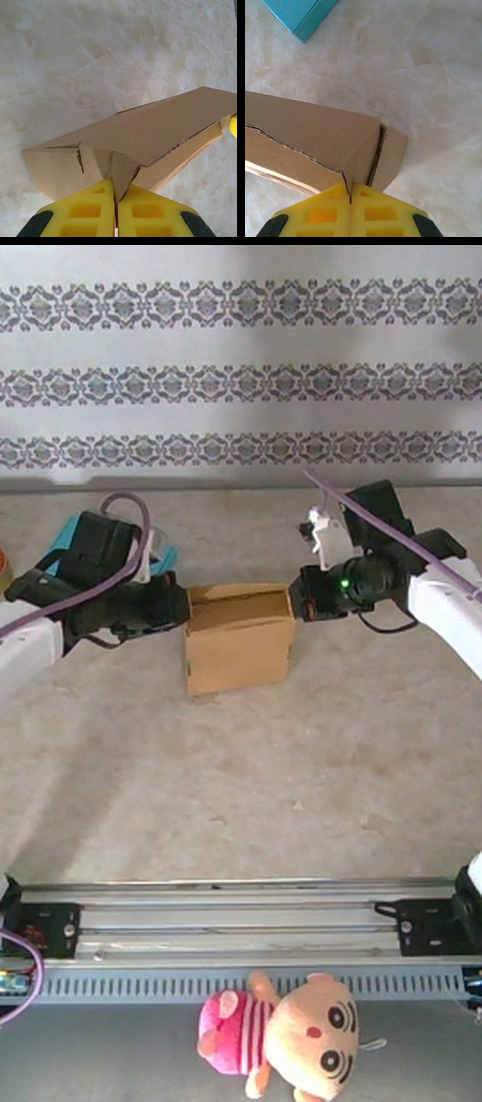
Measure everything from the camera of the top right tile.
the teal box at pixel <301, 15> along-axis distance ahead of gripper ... 27.1 cm
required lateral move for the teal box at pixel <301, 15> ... left
